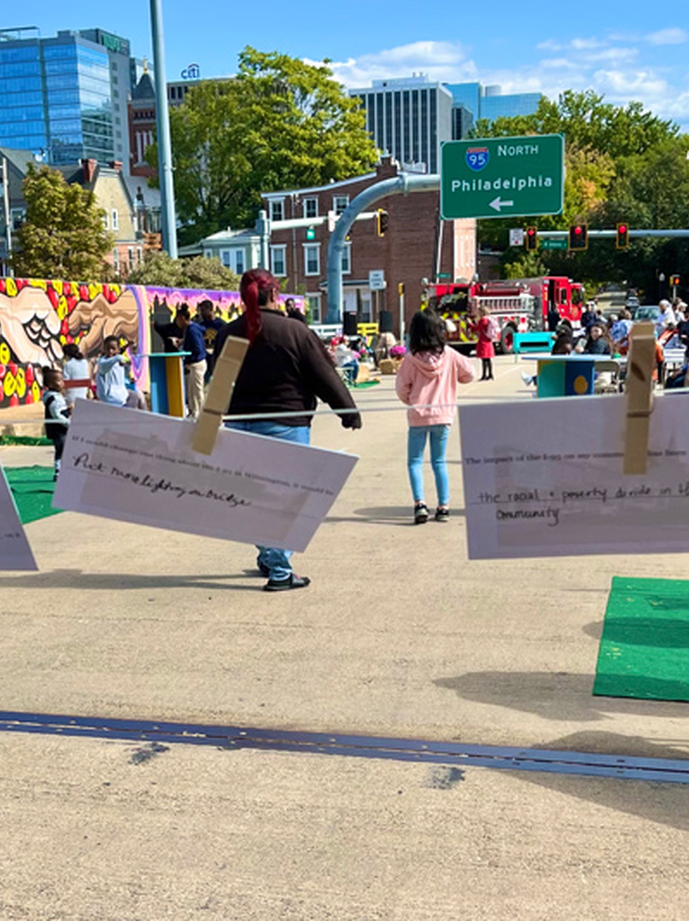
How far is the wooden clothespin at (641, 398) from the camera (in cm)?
244.1
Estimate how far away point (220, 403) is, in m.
2.557
